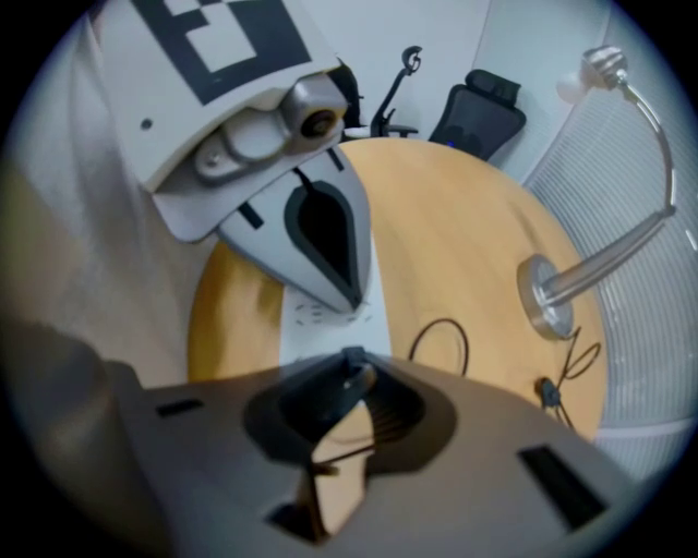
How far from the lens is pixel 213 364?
12.6 cm

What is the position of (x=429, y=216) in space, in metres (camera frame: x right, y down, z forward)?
(0.123, -0.093, 0.245)

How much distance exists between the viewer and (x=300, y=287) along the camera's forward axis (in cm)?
10.6

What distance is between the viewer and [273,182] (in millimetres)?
85

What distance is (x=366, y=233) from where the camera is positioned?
0.126 meters

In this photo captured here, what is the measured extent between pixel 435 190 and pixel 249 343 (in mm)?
388

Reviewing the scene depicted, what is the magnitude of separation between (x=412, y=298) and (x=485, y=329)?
0.105 m

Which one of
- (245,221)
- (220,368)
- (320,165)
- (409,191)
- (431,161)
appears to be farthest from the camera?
(431,161)

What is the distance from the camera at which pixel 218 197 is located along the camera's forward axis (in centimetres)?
6.7

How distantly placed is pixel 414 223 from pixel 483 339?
0.597ft

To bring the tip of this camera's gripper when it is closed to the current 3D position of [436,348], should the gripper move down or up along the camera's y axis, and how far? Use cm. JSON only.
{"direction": "down", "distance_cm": 2.3}

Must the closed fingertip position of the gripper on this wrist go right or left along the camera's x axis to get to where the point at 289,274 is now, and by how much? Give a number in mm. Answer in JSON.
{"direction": "left", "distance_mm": 34}

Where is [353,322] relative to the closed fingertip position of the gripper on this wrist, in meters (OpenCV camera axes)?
(0.007, -0.012, 0.029)

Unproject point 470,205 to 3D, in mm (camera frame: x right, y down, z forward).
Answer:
(239, -140, 280)

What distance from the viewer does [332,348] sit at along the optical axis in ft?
0.411

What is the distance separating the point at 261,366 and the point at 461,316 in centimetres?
22.2

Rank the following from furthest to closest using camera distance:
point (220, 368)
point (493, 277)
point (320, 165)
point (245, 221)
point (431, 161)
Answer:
point (431, 161) > point (493, 277) > point (220, 368) > point (320, 165) > point (245, 221)

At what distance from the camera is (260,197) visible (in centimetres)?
8.2

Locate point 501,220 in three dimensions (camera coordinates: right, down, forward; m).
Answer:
(0.318, -0.114, 0.274)

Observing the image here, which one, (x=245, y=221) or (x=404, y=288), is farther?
(x=404, y=288)

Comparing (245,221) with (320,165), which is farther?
(320,165)

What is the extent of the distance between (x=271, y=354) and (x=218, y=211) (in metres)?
0.132

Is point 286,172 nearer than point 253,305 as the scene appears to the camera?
Yes

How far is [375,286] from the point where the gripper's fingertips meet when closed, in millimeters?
68

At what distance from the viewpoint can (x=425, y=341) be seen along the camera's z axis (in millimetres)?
152

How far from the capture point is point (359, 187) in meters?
0.117

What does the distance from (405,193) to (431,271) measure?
16.0 cm
